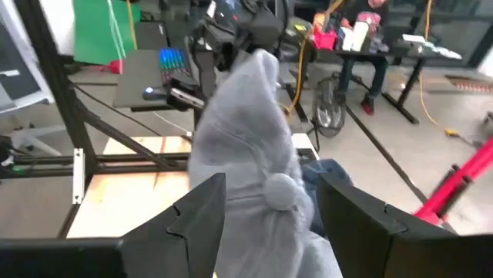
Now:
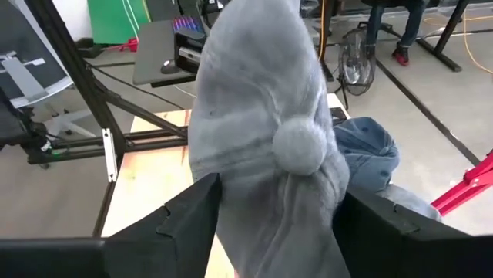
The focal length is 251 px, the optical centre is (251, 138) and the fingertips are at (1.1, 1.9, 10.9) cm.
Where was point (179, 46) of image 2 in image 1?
[170, 87]
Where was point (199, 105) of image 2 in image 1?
[199, 152]
